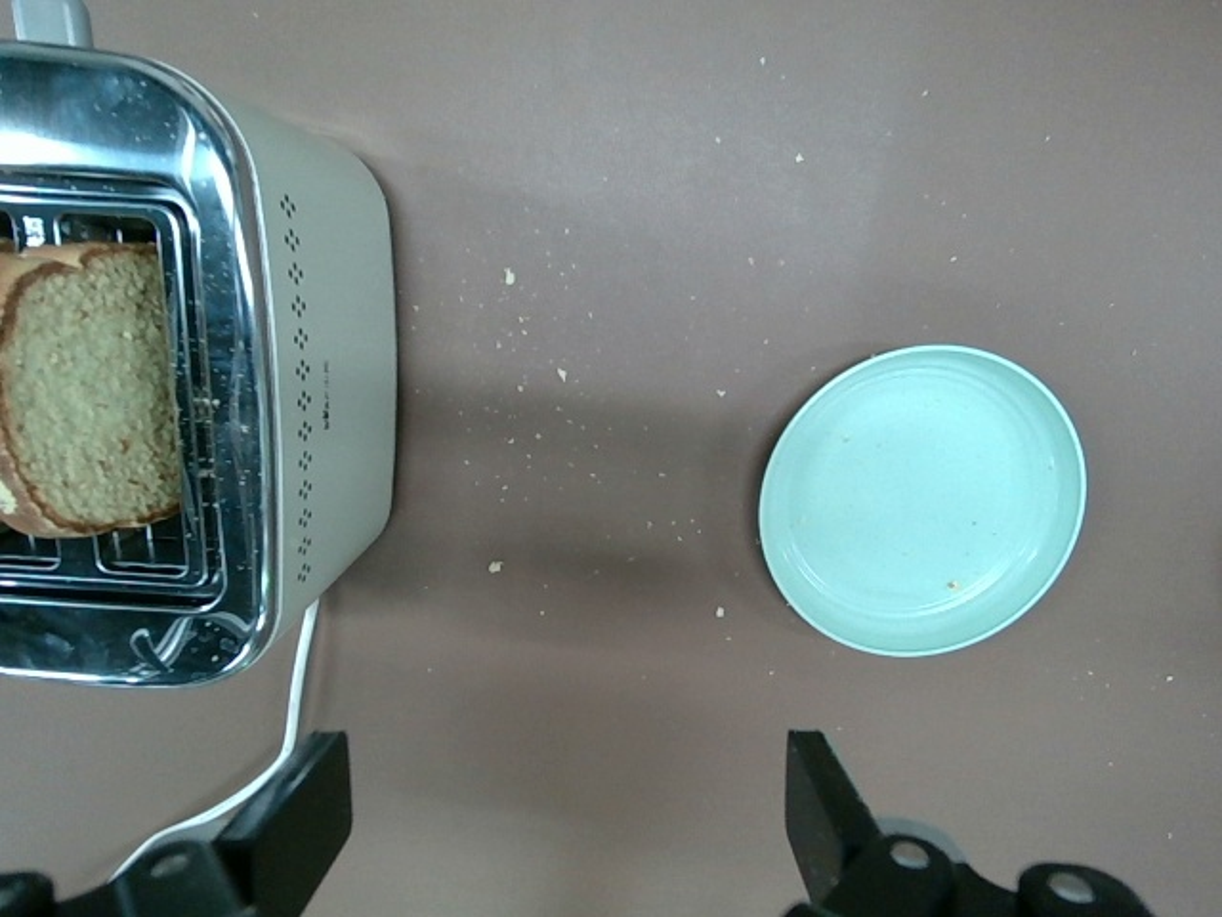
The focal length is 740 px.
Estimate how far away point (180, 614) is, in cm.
29.9
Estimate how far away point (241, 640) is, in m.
0.305
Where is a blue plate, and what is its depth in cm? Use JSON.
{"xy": [923, 501], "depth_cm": 46.7}
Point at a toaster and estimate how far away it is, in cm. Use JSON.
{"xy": [264, 220], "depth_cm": 27.3}
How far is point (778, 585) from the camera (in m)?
0.459
